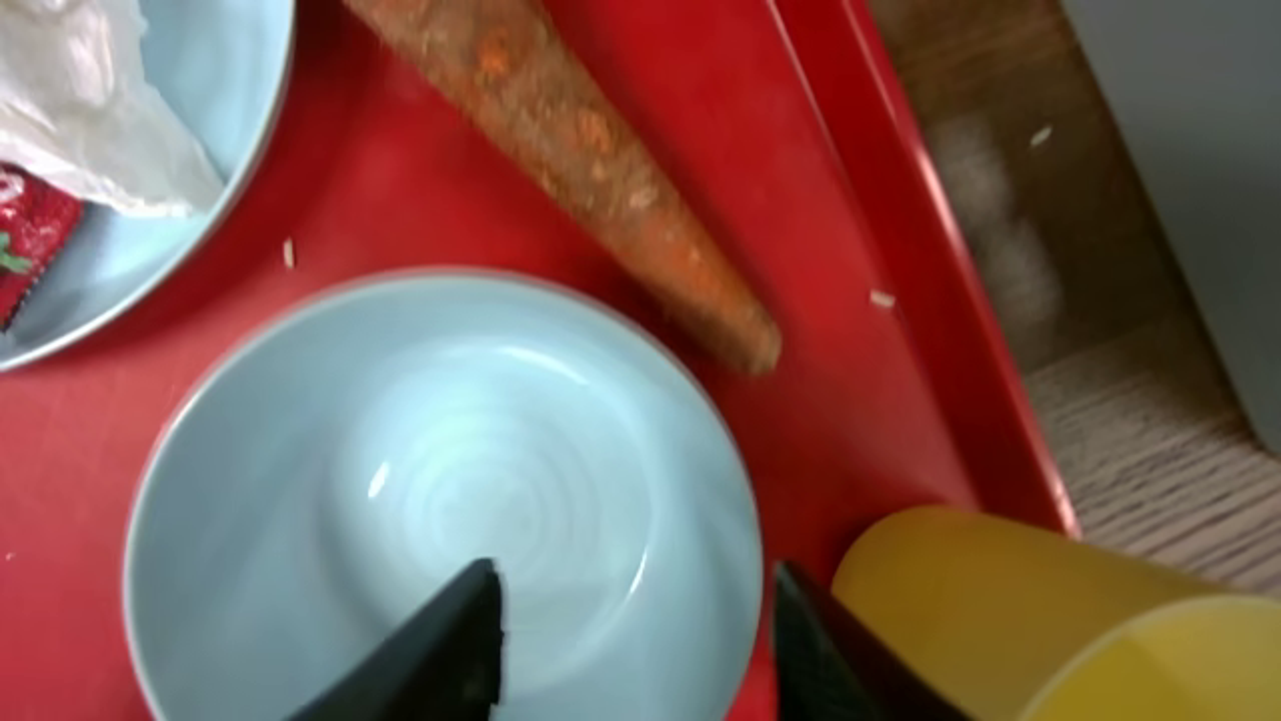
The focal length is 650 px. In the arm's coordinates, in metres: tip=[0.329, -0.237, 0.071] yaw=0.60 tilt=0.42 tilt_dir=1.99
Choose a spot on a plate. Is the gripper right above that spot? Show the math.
Plate: at (455, 421)
Spot straight below the gripper: (615, 482)
Error right in the picture ≈ -0.040 m
Error up in the picture ≈ 0.015 m
Picture right, in the arm's axes = (cos(yaw), sin(yaw)) = (cos(0.60), sin(0.60)) = (0.825, 0.565)
Picture up, in the arm's axes = (-sin(yaw), cos(yaw)) = (-0.565, 0.825)
Move = error right × picture right + error up × picture up = -0.040 × (0.825, 0.565) + 0.015 × (-0.565, 0.825) = (-0.041, -0.010) m
Target = tip + move = (0.329, -0.237) + (-0.041, -0.010) = (0.288, -0.247) m
Distance to move = √((-0.041)² + (-0.010)²) = 0.042 m
Lined up (within 0.02 m)? 0.042 ≥ 0.02, so no
